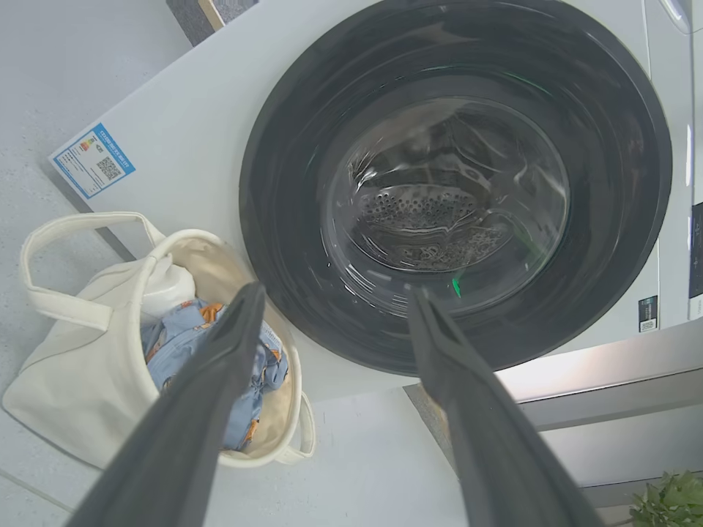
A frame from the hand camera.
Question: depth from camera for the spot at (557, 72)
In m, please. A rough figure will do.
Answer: 0.34 m from the camera.

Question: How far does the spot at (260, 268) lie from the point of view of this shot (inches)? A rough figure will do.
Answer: That's 20 in.

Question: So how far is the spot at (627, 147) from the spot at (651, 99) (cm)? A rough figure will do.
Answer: About 5 cm, straight-line.

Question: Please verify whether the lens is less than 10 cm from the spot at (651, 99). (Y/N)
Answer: N

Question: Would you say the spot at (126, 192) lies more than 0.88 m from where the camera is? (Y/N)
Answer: N

